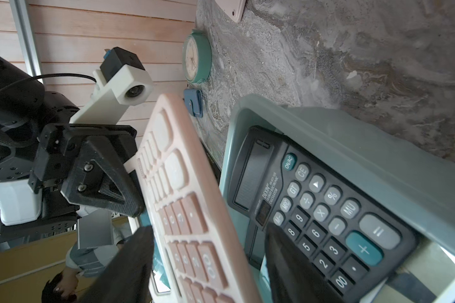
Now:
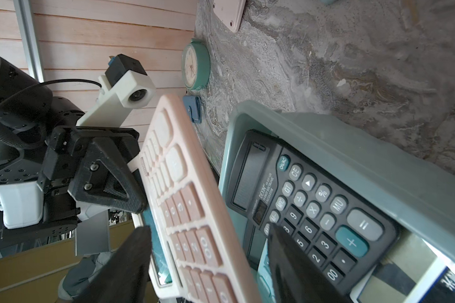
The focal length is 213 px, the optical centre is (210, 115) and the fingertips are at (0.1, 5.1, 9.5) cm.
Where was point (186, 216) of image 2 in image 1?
[186, 228]
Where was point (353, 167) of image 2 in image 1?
[368, 169]
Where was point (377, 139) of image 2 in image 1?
[390, 135]
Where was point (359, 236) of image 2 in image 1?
[373, 243]
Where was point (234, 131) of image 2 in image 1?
[236, 127]
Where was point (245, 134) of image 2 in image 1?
[248, 130]
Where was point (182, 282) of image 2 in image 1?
[181, 292]
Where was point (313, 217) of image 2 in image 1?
[321, 220]
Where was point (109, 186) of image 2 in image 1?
[104, 187]
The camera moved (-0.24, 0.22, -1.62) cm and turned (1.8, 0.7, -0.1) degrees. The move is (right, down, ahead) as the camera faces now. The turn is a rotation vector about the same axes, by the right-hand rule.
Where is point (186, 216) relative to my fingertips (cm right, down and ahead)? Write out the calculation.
In image 1: (186, 228)
Lens distortion: small
With the camera's turn undone = (186, 228) rotated by (-1.8, -0.7, 0.1) degrees = (183, 237)
Parallax in y = 237 - 216 = 21 px
Pixels from centre = 237 - 115 = 122 px
Depth = (focal length × move down - pixels from centre × move ahead) / parallax = (213 × 0.22 - 122 × (-1.62)) / 21 = (46.86 - (-197.64)) / 21 = 244.5 / 21 = 11.6 cm
Right of the camera ≈ -1.3 cm
Down from the camera ≈ 5.2 cm
From the fingertips = (right, down, depth) - fingertips = (-1.3, 5.2, 11.6) - (0.1, 5.1, 9.5) = (-1.4, 0.1, 2.1) cm
Between the fingers? no
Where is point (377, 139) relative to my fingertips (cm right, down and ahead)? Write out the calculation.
In image 1: (390, 135)
Lens distortion: small
With the camera's turn undone = (390, 135) rotated by (-1.8, -0.7, 0.1) degrees = (386, 142)
Parallax in x = 386 - 377 = 9 px, too small to triangulate
Estimated depth ≈ 23.6 cm
Right of the camera ≈ 18.5 cm
Down from the camera ≈ 2.4 cm
From the fingertips = (right, down, depth) - fingertips = (18.5, 2.4, 23.6) - (0.1, 5.1, 9.5) = (18.4, -2.7, 14.1) cm
Between the fingers? no
